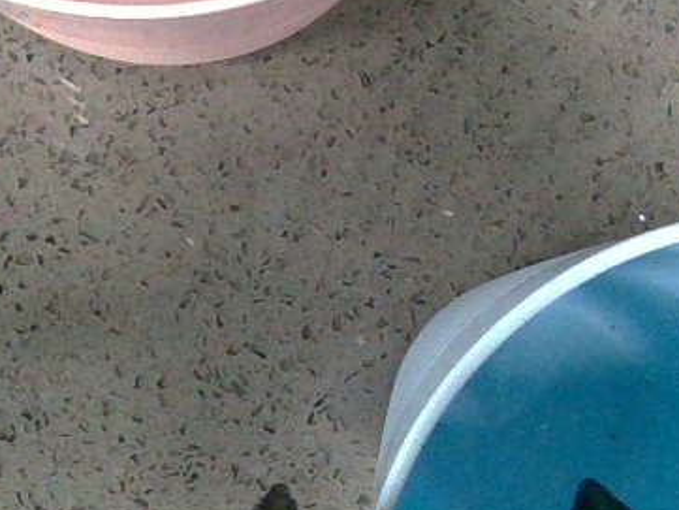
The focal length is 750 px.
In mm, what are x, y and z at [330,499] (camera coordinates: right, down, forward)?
(-2, 49, 145)

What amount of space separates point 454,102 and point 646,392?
0.237 feet

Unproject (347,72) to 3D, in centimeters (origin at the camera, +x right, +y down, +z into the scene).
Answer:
(0.2, -3.8, 16.2)

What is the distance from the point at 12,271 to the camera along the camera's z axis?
0.484 ft

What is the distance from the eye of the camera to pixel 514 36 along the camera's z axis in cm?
16.7

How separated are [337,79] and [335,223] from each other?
0.100 feet

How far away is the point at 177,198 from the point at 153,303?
2.2 centimetres

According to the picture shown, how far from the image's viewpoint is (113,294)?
14.8 centimetres

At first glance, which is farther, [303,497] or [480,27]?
[480,27]

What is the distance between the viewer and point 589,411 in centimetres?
14.9

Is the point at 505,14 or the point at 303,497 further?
the point at 505,14

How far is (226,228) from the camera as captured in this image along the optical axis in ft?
0.502

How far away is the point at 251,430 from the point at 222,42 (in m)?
0.072

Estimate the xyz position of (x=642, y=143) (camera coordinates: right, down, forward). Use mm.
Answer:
(67, -25, 166)

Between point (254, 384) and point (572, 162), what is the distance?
0.272 feet

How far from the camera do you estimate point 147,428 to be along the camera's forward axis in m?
0.144

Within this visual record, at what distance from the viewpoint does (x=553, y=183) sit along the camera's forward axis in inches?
6.38

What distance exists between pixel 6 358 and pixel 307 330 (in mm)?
58

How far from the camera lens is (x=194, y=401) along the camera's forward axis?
146mm

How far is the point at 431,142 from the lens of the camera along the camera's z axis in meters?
0.161
